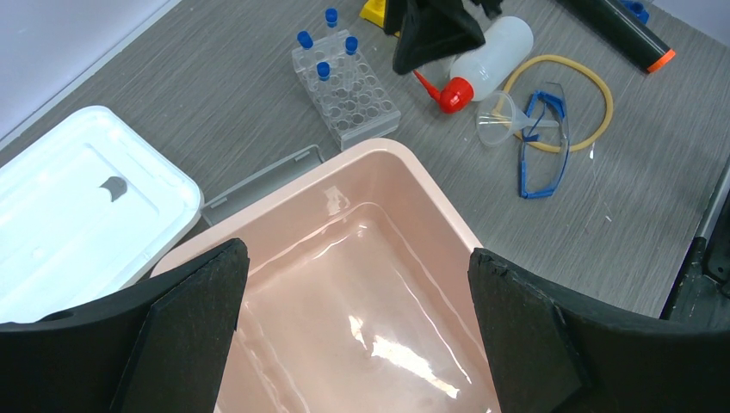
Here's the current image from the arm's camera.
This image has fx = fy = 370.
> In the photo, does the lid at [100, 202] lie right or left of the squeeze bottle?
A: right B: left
B: left
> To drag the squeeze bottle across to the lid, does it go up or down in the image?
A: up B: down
B: down
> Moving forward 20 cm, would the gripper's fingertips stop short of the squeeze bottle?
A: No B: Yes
B: Yes
